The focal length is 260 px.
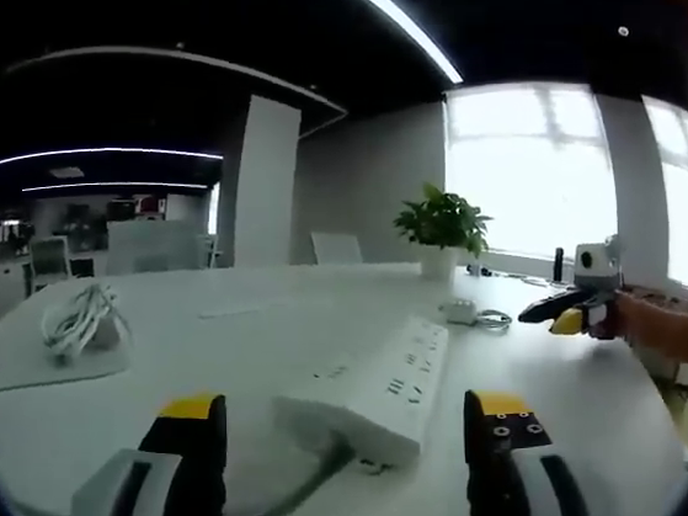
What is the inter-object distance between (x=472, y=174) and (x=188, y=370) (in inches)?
101.29

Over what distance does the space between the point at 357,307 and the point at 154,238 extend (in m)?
1.00

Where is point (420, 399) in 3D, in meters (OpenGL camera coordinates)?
(0.047, -0.085, -0.137)

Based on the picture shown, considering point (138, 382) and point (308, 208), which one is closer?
point (138, 382)

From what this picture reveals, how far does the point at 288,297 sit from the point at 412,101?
9.300 ft

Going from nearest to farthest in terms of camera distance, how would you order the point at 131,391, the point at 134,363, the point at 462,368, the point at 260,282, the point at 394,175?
the point at 131,391 < the point at 134,363 < the point at 462,368 < the point at 260,282 < the point at 394,175

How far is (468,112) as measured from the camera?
2.13 meters

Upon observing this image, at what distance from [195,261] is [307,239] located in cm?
261.9

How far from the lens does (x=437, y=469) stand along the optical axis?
0.311ft

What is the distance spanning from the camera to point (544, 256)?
1.74m

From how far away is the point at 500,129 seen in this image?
192.6 centimetres

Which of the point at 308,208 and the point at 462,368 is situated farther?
the point at 308,208

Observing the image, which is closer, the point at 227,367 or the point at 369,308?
the point at 227,367

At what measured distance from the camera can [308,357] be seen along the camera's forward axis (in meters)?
0.23

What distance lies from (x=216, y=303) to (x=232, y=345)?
0.18 meters

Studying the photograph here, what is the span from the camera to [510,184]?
1926mm

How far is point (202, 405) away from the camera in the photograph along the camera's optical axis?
7.8 centimetres

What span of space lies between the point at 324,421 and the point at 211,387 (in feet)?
0.32

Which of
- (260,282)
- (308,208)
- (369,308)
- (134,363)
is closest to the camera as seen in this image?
(134,363)

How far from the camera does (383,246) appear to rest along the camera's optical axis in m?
2.79

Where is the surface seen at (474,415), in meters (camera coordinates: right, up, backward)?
(0.051, -0.060, -0.078)

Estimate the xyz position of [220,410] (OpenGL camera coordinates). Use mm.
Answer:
(-49, -60, -82)

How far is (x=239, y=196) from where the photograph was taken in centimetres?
247.1
